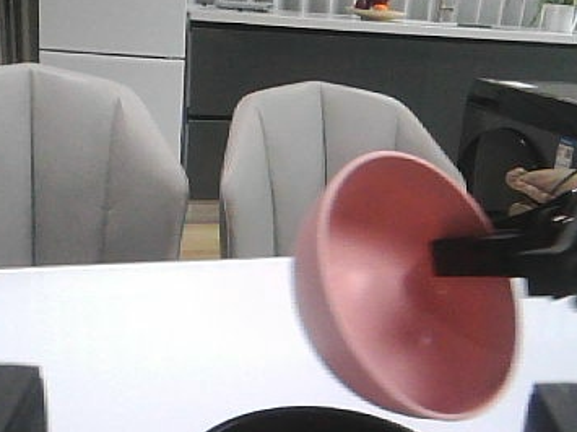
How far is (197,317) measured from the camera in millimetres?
833

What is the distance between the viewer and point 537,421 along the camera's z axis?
100 millimetres

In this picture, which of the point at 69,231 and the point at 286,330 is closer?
the point at 286,330

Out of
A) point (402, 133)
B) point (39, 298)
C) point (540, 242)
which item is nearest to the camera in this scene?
point (540, 242)

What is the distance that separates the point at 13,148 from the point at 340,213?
1.09 m

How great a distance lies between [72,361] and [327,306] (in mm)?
447

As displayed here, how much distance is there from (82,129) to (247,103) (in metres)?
0.30

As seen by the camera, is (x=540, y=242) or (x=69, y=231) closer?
(x=540, y=242)

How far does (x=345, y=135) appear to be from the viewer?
5.025 feet

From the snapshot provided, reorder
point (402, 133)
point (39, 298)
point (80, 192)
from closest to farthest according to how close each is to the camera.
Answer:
1. point (39, 298)
2. point (80, 192)
3. point (402, 133)

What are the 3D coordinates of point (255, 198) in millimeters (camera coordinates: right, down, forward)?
(-57, -30, 1405)

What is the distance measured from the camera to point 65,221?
1.40 metres

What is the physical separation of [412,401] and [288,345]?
0.42 metres

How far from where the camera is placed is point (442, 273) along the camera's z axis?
42.5 centimetres

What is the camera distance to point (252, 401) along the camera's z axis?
67.7 centimetres

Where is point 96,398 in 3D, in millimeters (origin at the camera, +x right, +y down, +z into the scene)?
(-160, 153, 664)

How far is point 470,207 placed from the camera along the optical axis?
421 millimetres

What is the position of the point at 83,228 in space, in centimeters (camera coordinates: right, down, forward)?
(-35.8, 2.2, 139.8)

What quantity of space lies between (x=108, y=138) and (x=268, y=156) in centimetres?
28.7

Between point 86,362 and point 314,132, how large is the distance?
880mm

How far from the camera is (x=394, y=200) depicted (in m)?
0.42

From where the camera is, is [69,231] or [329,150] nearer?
[69,231]

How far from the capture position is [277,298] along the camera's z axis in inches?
35.41
